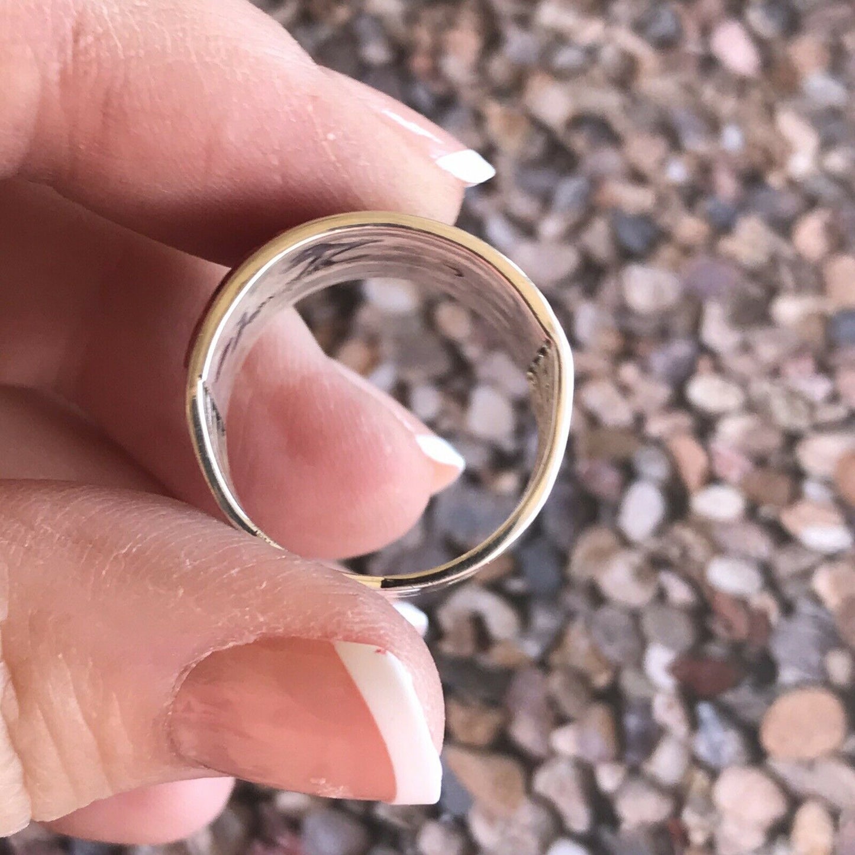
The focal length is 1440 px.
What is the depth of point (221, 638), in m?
0.152
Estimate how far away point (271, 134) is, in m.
0.184
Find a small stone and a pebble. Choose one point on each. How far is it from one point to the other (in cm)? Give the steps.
Small stone: at (529, 711), depth ≈ 22.2 cm
Pebble: at (480, 608), depth ≈ 22.6 cm
Difference across the image ≈ 1.7 cm
Depth difference = 22.6 - 22.2 = 0.4 cm
Total distance = √(difference across the image² + depth difference²) = √(1.7² + 0.4²) = 1.7 cm
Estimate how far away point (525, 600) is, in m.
0.228
